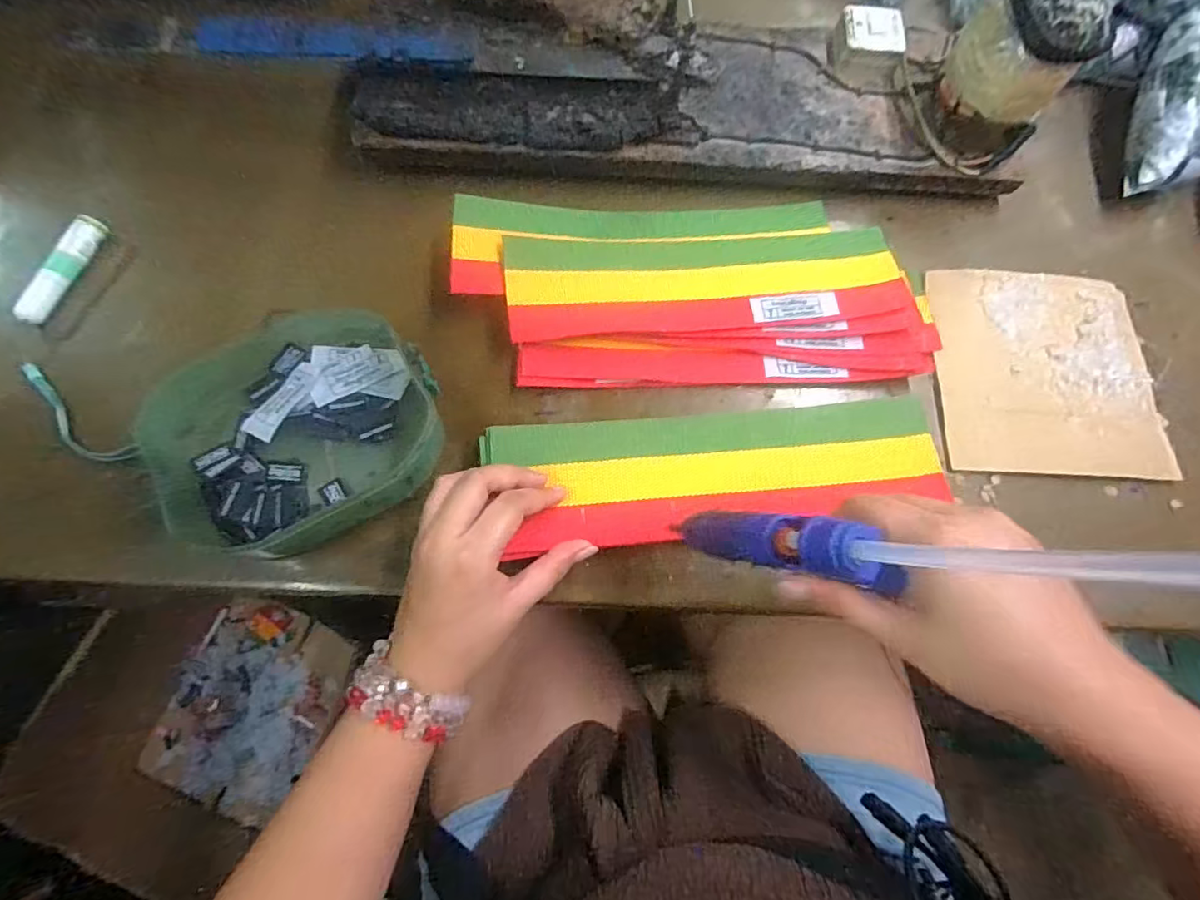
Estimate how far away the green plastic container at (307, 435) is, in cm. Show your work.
Edges: (156, 506), (426, 364)
Real size ≈ 19.3 cm
Apparent size = √((426 - 156)² + (506 - 364)²) = 305 px
Focal length ≈ 560 px
Depth = focal length × real size / apparent size = 560 × 19.3 / 305 = 35.4 cm
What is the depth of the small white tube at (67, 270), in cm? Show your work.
Edges: (96, 218), (24, 323)
Real size ≈ 9.0 cm
Apparent size = √((96 - 24)² + (323 - 218)²) = 127 px
Depth = focal length × real size / apparent size = 560 × 9.0 / 127 = 39.7 cm
